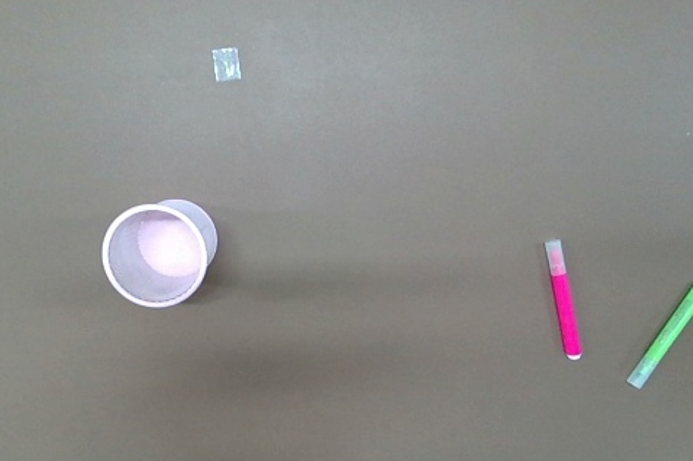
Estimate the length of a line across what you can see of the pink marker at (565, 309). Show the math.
Real span ≈ 12.9 cm
Edges: (553, 241), (575, 358)
Apparent span = sqrt((575 - 553)^2 + (358 - 241)^2) = 119 px
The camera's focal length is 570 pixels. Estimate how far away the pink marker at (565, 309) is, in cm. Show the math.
Depth = focal length * real span / apparent span = 570 * 12.9 / 119 = 61.8 cm
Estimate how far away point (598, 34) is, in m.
0.54
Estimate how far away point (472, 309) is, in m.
0.60
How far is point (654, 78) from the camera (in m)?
0.55
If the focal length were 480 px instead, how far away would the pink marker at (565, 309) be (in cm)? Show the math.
Depth = focal length * real span / apparent span = 480 * 12.9 / 119 = 52.0 cm
